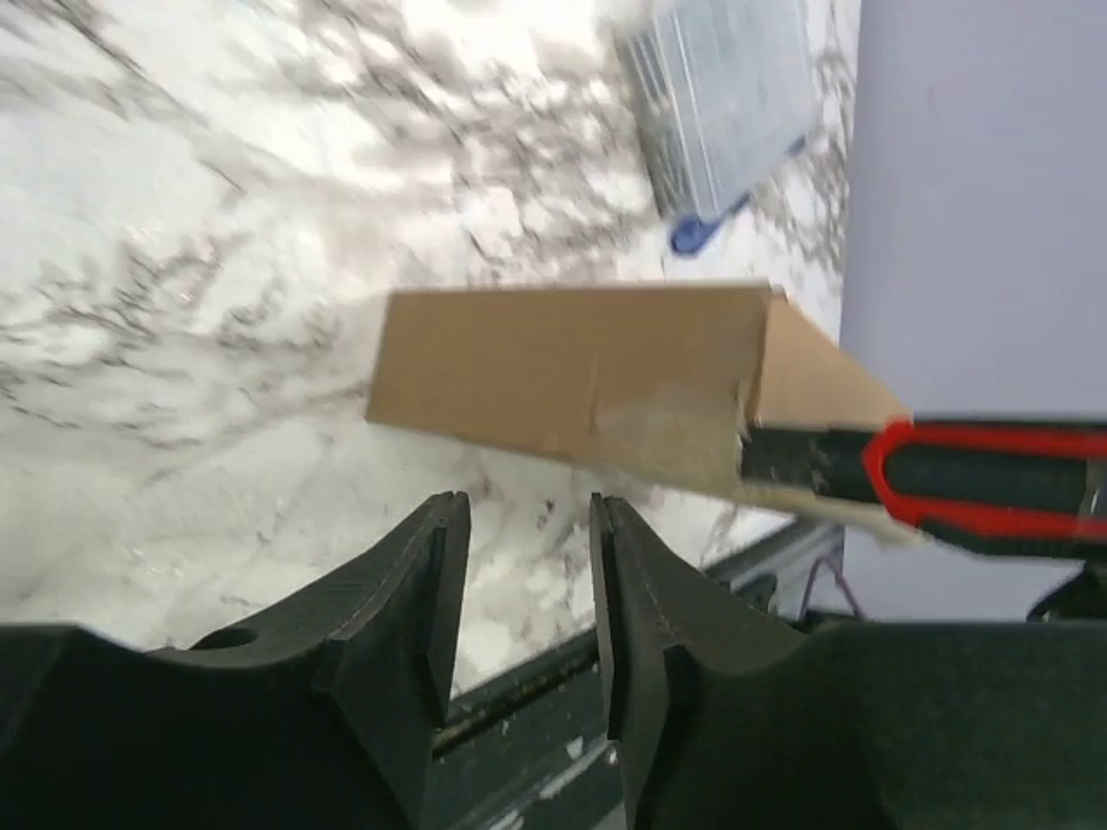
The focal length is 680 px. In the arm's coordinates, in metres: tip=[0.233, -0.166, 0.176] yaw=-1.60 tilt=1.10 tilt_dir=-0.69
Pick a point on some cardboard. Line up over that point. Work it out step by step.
Cardboard: pixel (644, 381)
Spot straight below the gripper: (204, 447)
Error right in the image: about 0.080 m
Error up in the image: about 0.026 m
Image right, in the arm's axes = (cos(yaw), sin(yaw)) = (cos(-1.60), sin(-1.60)) = (-0.029, -1.000)
Image up, in the arm's axes = (-sin(yaw), cos(yaw)) = (1.000, -0.029)
Move = error right * image right + error up * image up = 0.080 * (-0.029, -1.000) + 0.026 * (1.000, -0.029) = (0.024, -0.081) m
Target = tip + move = (0.233, -0.166) + (0.024, -0.081) = (0.257, -0.247) m
Distance to move = sqrt(0.024^2 + (-0.081)^2) = 0.084 m
Lined up before the move (within 0.02 m)? 0.084 >= 0.02, so no
